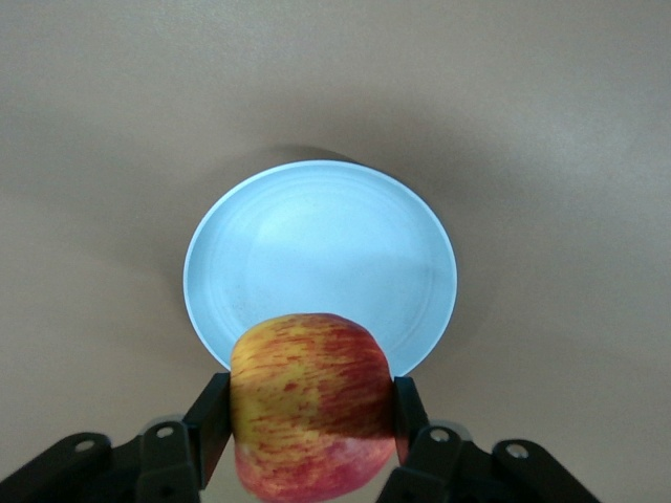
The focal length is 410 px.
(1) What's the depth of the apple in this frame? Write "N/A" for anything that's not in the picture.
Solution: roughly 13.1 cm
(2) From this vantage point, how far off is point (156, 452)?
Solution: roughly 10.4 cm
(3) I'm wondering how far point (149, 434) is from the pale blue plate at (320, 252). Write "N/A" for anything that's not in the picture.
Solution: roughly 20.6 cm
